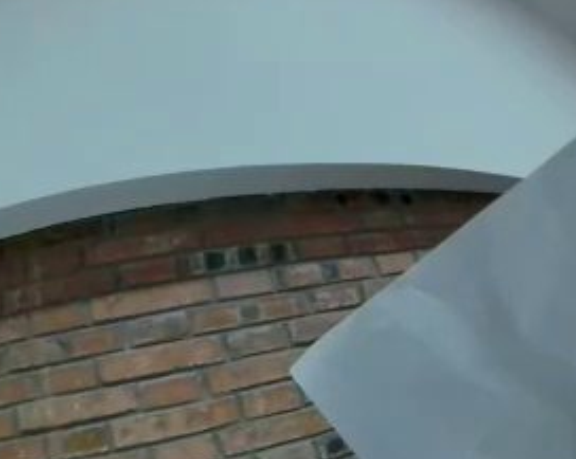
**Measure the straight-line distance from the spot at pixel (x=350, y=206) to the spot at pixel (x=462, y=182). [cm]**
30.9

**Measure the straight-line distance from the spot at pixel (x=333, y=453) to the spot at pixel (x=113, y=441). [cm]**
41.0

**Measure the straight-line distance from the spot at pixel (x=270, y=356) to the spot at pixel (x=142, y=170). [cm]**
39.4

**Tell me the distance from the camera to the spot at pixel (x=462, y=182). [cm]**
80.3

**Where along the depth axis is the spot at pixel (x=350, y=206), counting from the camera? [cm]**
77.2

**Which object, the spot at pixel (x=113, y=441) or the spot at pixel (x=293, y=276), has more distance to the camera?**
spot at pixel (x=293, y=276)

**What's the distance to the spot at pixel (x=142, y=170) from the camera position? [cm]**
51.6

